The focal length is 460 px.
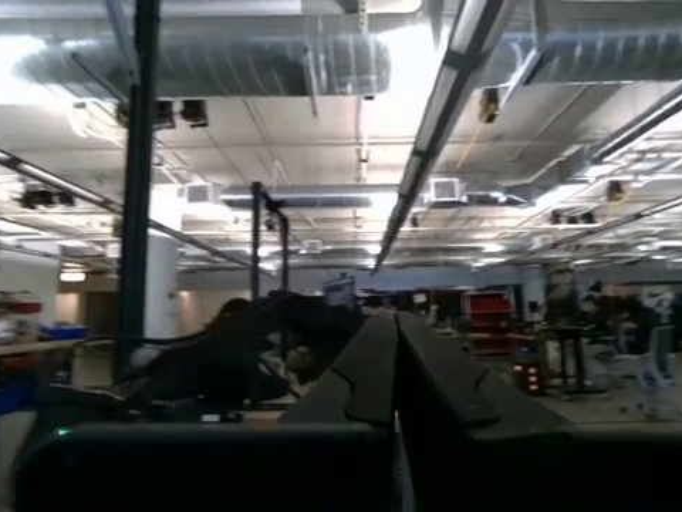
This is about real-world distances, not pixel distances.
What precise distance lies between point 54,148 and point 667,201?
619.4 centimetres

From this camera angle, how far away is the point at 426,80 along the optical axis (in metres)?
2.572

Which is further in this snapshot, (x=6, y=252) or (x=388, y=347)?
(x=6, y=252)

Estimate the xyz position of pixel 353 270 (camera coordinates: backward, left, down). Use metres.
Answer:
(-5.701, -0.153, 0.182)

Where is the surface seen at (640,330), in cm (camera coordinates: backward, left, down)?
(-505.5, -336.4, 83.9)

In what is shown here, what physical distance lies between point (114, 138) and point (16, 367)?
2312 millimetres

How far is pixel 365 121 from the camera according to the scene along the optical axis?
3829 millimetres

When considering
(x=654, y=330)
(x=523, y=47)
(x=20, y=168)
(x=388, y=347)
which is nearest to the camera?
(x=388, y=347)

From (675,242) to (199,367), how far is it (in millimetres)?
6177

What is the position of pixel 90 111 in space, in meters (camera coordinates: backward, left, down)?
(-3.492, 1.884, -1.085)

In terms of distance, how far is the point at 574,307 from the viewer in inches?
209.69

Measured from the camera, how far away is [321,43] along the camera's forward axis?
7.785 feet

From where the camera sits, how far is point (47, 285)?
5520 millimetres

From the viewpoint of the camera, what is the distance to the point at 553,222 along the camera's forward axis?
542.0 cm

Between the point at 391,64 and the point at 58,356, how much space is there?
4.123 m

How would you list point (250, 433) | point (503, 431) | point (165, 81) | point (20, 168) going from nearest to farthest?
point (250, 433)
point (503, 431)
point (165, 81)
point (20, 168)

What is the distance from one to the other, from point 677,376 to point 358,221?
4.031 m

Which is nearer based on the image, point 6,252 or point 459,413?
point 459,413

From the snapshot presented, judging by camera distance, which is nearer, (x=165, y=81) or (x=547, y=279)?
(x=165, y=81)

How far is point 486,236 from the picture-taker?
221.80 inches

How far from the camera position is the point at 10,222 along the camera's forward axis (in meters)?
5.179

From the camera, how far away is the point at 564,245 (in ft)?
18.261

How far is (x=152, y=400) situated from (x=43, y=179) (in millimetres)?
4711
